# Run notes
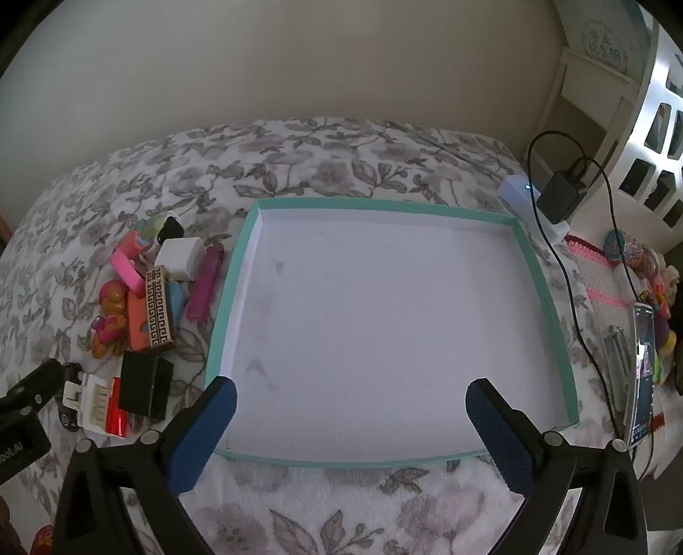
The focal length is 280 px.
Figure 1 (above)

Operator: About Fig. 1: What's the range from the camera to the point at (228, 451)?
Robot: 16.0 centimetres
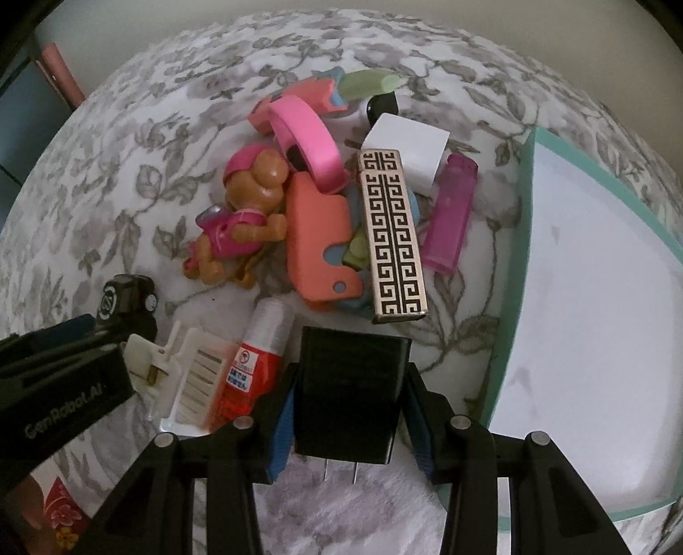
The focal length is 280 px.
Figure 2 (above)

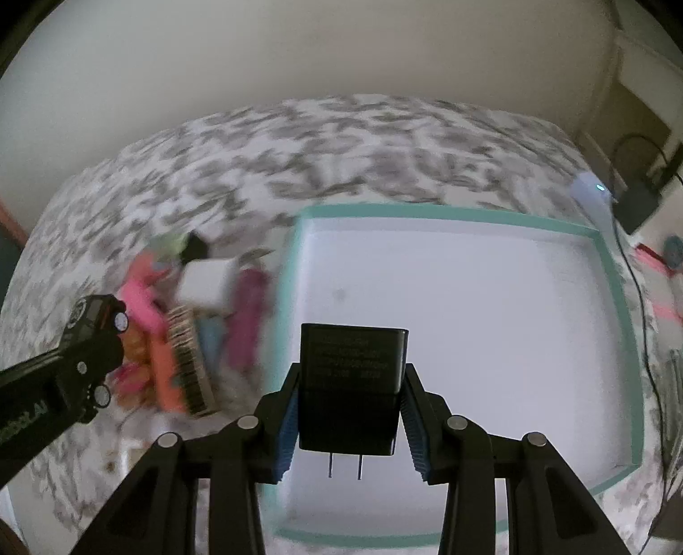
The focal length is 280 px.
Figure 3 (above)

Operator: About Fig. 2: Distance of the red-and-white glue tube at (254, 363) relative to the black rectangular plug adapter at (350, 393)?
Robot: 4.2 centimetres
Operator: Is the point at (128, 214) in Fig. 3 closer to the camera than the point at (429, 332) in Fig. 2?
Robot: no
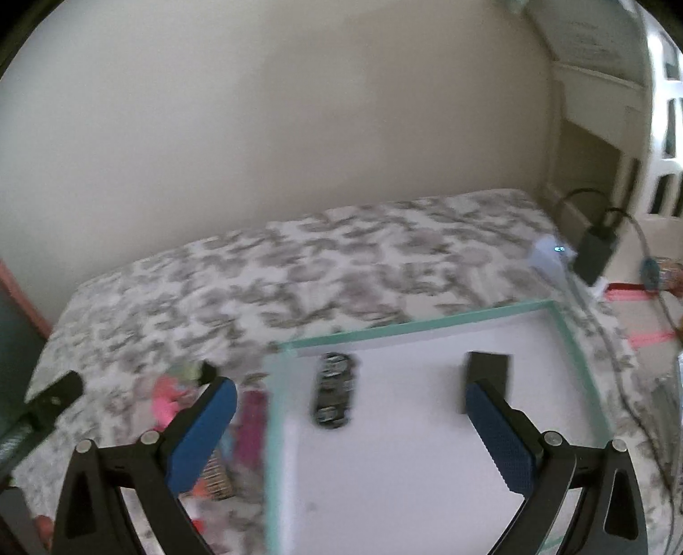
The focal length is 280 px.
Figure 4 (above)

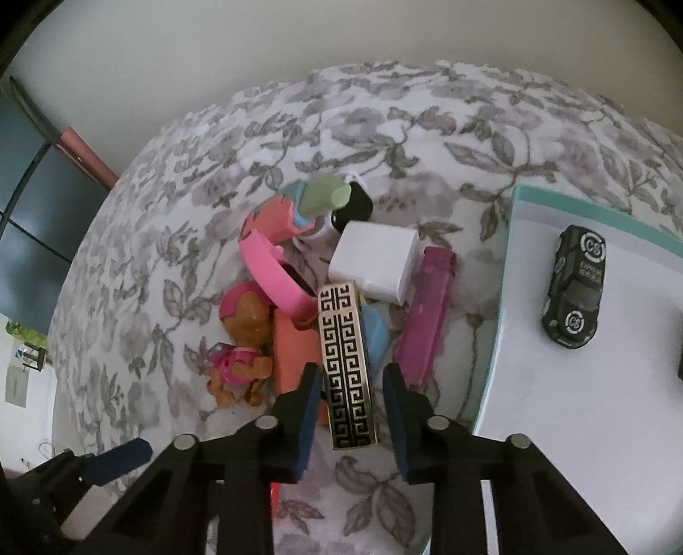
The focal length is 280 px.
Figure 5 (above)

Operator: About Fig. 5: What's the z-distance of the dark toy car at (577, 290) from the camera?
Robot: 10.2 centimetres
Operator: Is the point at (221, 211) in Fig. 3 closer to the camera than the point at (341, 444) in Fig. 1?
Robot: no
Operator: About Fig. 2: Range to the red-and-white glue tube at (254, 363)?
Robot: 10.6 centimetres
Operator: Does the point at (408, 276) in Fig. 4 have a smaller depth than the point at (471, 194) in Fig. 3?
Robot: no
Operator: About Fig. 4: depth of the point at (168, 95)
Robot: 36.0 centimetres
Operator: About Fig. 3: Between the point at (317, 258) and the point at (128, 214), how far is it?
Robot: 29.7 centimetres
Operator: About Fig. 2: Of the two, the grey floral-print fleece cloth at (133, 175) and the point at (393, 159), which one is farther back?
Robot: the grey floral-print fleece cloth at (133, 175)
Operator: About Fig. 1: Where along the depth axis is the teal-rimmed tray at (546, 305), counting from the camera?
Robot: 21.4 centimetres
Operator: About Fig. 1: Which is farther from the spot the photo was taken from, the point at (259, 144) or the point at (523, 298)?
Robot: the point at (259, 144)
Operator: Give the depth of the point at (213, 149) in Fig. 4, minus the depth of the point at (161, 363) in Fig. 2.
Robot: 35.9 centimetres
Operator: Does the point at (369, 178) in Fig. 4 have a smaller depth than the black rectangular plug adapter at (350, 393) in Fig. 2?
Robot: no
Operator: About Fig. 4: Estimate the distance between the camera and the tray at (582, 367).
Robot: 17.7 centimetres
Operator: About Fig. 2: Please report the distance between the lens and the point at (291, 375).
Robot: 10.0 centimetres
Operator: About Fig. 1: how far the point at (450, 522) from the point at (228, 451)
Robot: 17.4 centimetres
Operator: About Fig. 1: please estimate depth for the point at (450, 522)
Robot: 13.0 centimetres
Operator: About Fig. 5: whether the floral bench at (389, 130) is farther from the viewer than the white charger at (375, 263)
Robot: yes
